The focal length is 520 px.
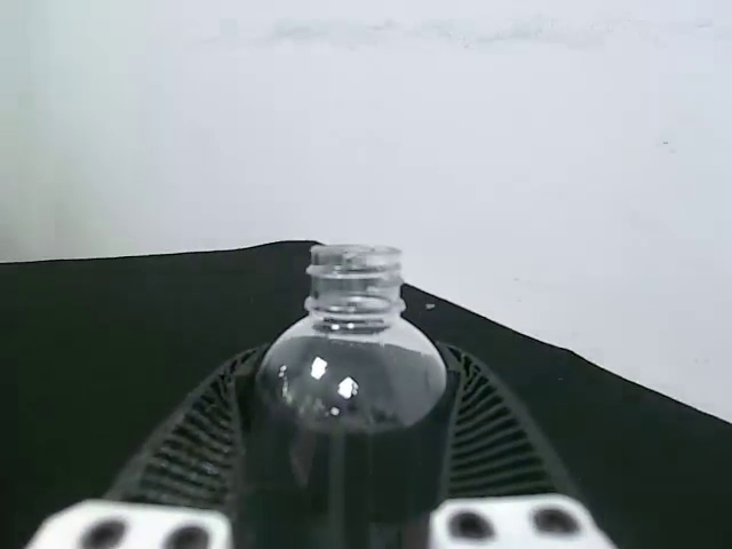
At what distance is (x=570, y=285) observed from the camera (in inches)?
15.67

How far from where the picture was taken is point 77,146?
815 millimetres

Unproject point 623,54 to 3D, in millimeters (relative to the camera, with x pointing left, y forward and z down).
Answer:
(-176, 347, -142)

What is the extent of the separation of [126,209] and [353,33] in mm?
468

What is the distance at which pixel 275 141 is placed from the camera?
55.7 centimetres

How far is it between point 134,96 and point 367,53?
38.4 centimetres

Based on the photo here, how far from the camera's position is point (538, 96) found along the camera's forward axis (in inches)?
15.16

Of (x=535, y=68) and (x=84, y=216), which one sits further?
(x=84, y=216)

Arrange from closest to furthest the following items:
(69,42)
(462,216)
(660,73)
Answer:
(660,73) < (462,216) < (69,42)

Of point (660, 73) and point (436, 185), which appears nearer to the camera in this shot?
point (660, 73)

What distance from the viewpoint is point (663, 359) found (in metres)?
0.369

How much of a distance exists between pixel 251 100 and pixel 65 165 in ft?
1.504

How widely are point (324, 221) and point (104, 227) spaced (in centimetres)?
45.8

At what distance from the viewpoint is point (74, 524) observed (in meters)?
0.072

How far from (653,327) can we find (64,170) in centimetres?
86.9

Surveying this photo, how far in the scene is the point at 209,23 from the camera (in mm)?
577

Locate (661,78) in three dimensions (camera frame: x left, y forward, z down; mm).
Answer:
(-196, 338, -123)

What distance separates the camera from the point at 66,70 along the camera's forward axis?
2.589 feet

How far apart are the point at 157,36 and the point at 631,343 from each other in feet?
2.023

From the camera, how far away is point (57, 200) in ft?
2.926

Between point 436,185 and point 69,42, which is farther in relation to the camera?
point 69,42

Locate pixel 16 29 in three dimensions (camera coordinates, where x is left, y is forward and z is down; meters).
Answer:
(0.572, 0.861, -0.397)

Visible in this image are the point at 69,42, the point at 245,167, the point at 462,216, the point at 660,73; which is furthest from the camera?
the point at 69,42
